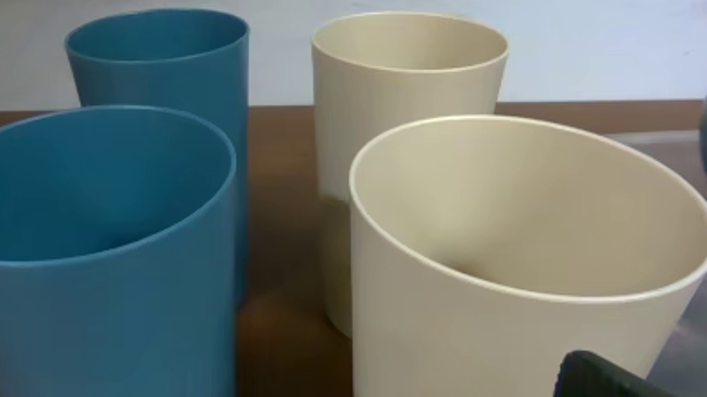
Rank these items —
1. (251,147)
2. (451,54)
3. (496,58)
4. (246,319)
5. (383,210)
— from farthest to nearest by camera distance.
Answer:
1. (251,147)
2. (246,319)
3. (451,54)
4. (496,58)
5. (383,210)

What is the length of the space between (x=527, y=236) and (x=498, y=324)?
93mm

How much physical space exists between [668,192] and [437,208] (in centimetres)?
7.0

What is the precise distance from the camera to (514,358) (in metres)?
0.13

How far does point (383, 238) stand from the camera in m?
0.14

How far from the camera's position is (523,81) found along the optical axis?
637 millimetres

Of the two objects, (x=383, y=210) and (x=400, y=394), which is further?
(x=383, y=210)

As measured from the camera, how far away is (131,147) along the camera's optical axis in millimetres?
192

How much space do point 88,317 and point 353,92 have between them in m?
0.15

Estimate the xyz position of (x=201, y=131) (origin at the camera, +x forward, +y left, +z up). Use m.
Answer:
(0.178, 0.048, 0.021)

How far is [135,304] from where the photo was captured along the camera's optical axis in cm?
13.6

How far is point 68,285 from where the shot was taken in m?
0.12

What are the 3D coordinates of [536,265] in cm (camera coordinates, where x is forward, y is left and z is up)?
(21.0, -6.2, -2.3)

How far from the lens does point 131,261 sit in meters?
0.13

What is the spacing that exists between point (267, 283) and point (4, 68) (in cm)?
41.4

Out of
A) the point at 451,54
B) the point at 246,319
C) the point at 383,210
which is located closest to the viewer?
the point at 383,210

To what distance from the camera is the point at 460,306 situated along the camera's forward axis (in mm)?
126

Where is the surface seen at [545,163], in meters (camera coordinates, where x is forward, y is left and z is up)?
(0.197, -0.061, 0.011)

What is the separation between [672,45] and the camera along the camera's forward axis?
0.63 meters

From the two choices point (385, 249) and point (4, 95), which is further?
point (4, 95)

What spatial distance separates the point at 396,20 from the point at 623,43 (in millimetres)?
412

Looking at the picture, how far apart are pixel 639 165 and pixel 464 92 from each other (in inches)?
3.23

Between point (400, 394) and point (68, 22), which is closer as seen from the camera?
point (400, 394)
